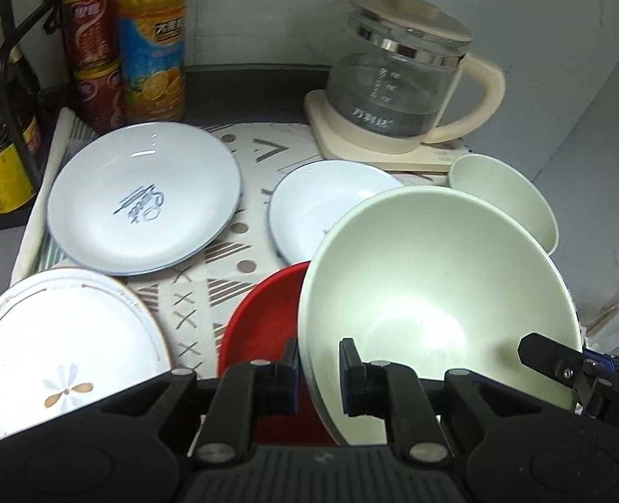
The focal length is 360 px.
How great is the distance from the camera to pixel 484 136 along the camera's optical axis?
739 mm

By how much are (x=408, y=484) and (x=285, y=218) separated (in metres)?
0.314

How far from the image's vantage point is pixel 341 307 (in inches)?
6.82

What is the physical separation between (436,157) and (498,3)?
0.329 metres

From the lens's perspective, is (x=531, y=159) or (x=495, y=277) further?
(x=531, y=159)

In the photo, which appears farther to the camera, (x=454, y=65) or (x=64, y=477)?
(x=454, y=65)

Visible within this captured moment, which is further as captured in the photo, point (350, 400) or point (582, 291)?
point (582, 291)

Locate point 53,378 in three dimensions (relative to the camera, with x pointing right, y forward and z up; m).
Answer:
(-0.210, 0.228, -0.102)

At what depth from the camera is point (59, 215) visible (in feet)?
0.934

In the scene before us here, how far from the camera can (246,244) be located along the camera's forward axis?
34.4cm

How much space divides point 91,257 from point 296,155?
260 mm

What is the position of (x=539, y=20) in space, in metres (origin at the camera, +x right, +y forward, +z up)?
(0.426, 0.474, 0.441)

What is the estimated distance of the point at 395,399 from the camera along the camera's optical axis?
0.080m

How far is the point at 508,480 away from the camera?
0.045 metres

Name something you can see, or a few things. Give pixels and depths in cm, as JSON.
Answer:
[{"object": "floral plate", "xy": [59, 355], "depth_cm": 23.8}, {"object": "red plate", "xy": [268, 321], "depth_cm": 24.8}, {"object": "dark countertop", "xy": [239, 97], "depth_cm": 46.6}, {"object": "patterned cloth", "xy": [210, 277], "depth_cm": 31.6}, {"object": "large bowl", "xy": [434, 287], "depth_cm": 19.7}]

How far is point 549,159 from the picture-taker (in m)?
0.888

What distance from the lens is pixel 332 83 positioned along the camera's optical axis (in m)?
0.406

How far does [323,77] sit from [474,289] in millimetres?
426
